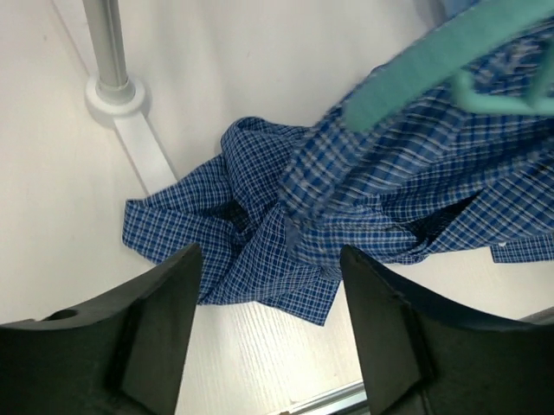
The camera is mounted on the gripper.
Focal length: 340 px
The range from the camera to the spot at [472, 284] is 39.9 cm.
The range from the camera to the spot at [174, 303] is 10.7 cm.
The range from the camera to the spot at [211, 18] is 41.8 cm.
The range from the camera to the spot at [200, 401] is 29.9 cm.
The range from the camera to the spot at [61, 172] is 32.5 cm.
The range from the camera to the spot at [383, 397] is 9.6 cm.
